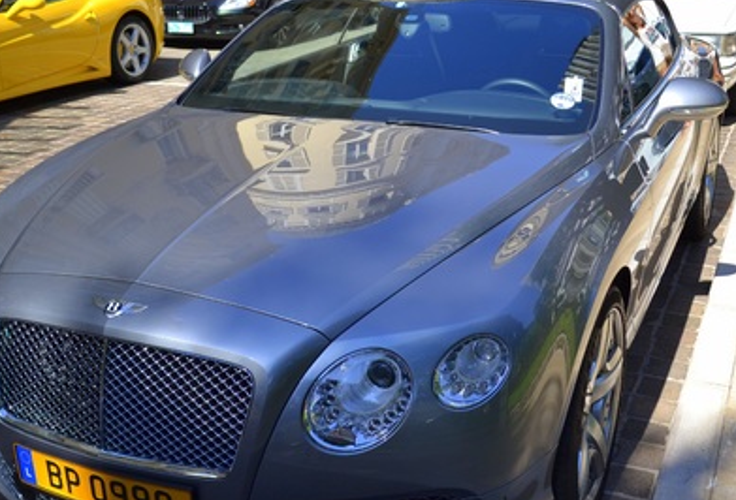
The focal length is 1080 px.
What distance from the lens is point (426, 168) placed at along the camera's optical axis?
3547 mm

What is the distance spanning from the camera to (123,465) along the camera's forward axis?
2.75m

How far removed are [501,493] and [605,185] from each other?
127 cm

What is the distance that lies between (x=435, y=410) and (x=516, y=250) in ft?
1.98

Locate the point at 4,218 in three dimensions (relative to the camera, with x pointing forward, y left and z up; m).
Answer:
(3.51, 1.17, 0.10)

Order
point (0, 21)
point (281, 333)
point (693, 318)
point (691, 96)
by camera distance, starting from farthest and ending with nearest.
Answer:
1. point (0, 21)
2. point (693, 318)
3. point (691, 96)
4. point (281, 333)

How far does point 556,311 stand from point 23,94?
27.8 feet

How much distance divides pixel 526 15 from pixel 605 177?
39.4 inches

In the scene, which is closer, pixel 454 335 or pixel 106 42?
pixel 454 335

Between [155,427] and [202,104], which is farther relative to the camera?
[202,104]

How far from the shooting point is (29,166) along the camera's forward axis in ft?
27.0

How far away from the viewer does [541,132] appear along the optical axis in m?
3.86

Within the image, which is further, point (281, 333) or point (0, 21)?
point (0, 21)

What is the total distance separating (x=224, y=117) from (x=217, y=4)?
9.99 metres

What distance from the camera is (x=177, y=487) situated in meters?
2.70

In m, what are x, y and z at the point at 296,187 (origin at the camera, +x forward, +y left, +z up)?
(3.41, 0.22, 0.20)

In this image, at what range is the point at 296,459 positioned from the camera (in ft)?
8.69

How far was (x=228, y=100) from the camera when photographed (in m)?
4.44

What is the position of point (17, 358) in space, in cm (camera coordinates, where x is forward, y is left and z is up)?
(295, 95, -30)

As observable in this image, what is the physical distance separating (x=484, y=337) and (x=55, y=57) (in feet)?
28.0

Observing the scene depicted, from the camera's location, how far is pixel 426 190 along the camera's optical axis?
11.0 feet

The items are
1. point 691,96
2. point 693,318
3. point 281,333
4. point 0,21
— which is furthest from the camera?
point 0,21

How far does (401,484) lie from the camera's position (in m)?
2.68
